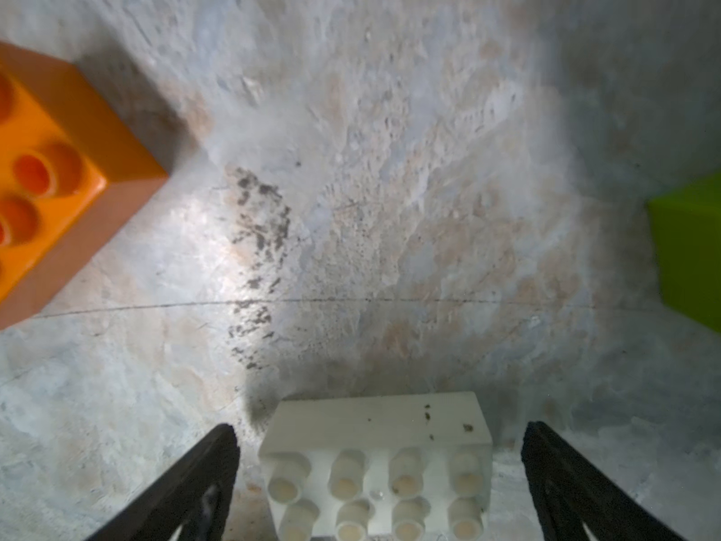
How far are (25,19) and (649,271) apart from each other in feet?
0.55

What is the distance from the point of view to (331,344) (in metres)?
0.09

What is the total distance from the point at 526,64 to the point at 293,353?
0.311 feet

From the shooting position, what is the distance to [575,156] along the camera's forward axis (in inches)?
2.91

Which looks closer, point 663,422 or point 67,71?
point 67,71

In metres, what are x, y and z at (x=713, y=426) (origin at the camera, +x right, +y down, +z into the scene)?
(0.117, 0.049, 0.095)

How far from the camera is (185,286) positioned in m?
0.09

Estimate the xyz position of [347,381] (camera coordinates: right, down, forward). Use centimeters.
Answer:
(-0.4, 3.3, 9.8)

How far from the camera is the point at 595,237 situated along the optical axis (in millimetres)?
80

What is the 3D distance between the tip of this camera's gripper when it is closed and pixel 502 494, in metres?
0.06

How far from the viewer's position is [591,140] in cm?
7.3

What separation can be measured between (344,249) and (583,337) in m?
0.08

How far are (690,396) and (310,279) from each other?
125 mm

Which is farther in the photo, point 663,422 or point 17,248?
point 663,422

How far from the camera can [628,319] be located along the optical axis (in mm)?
86

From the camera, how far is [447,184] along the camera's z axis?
78 mm

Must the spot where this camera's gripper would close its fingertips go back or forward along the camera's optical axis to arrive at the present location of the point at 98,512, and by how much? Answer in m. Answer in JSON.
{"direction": "forward", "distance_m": 0.025}

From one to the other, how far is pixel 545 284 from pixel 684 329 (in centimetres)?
4.6

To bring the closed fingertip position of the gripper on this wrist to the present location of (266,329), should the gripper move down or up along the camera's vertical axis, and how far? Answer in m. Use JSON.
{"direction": "up", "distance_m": 0.033}

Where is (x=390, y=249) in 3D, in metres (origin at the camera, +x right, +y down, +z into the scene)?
(0.009, -0.005, 0.084)

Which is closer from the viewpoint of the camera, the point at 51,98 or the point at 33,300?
the point at 51,98

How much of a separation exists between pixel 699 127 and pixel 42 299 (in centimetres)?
17.9

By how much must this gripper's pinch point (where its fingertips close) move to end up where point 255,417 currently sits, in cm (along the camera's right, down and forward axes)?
(-4.0, -0.4, 0.8)

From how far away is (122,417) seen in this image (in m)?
0.11

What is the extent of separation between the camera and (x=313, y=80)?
0.07m
